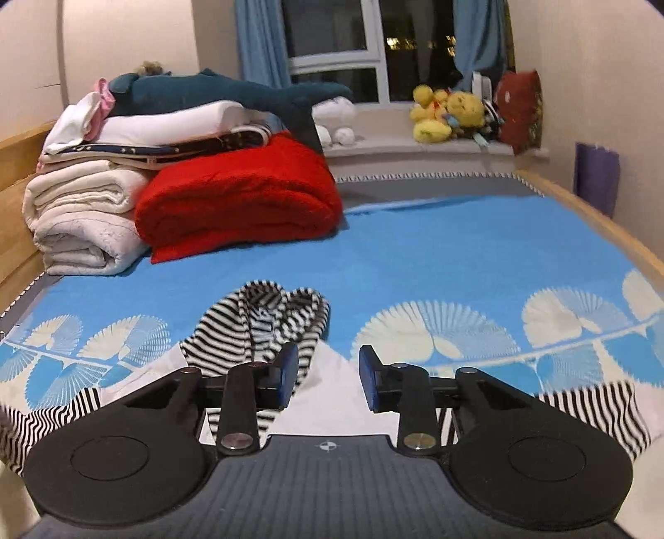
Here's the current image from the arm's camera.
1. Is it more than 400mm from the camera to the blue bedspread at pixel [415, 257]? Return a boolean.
True
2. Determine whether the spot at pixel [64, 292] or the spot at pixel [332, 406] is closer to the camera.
spot at pixel [332, 406]
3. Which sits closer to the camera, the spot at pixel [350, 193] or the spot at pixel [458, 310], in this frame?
spot at pixel [458, 310]
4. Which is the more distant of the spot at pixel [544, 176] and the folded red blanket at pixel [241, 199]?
spot at pixel [544, 176]
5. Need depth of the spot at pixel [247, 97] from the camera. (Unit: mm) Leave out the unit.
783
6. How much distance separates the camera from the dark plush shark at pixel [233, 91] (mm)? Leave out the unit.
773
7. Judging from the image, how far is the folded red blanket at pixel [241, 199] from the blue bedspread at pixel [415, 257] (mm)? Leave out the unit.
438
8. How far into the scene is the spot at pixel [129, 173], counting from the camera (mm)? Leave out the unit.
758
